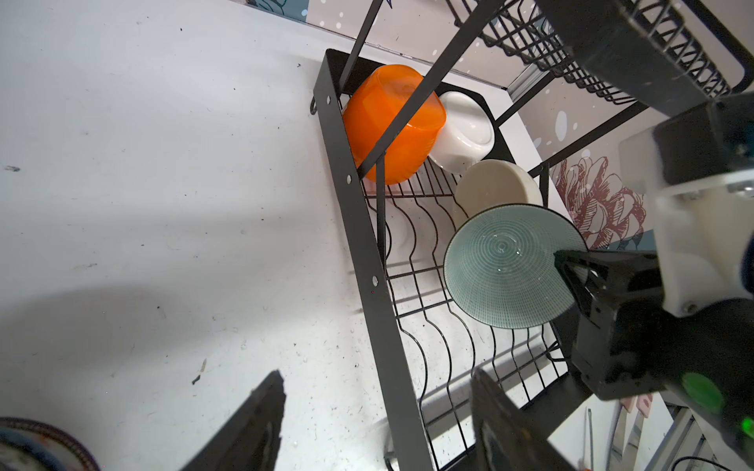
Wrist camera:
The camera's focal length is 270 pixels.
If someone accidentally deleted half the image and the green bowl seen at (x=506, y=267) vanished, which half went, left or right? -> Right
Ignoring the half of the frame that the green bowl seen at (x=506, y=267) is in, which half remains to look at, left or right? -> Left
